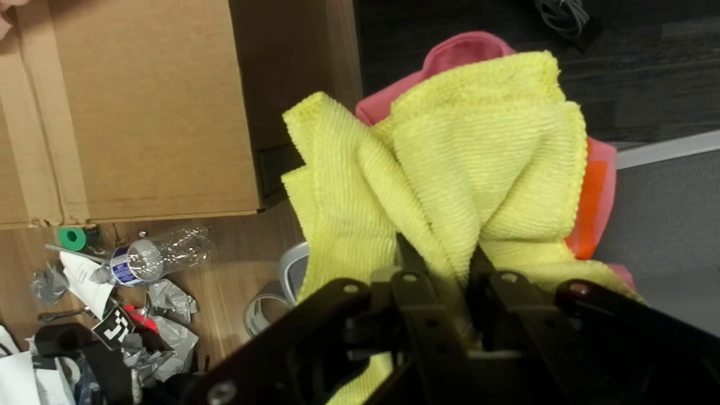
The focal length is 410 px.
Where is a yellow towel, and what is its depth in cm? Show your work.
Pixel: (458, 176)
Endpoints: (298, 217), (583, 174)
Size in pixels = √((583 - 298)² + (217 - 174)²) = 288 px
Real size ≈ 10.5 cm
Distance = focal length × real size / size in pixels = 410 × 10.5 / 288 = 14.9 cm
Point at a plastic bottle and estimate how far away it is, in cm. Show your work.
Pixel: (171, 252)
Endpoints: (146, 238), (158, 278)
Size in pixels = √((158 - 146)² + (278 - 238)²) = 42 px
Real size ≈ 6.6 cm
Distance = focal length × real size / size in pixels = 410 × 6.6 / 42 = 64.4 cm
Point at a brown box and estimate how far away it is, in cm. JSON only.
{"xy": [151, 86], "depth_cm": 31.0}
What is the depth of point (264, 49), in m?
0.335
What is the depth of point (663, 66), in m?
1.085
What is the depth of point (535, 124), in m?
0.136
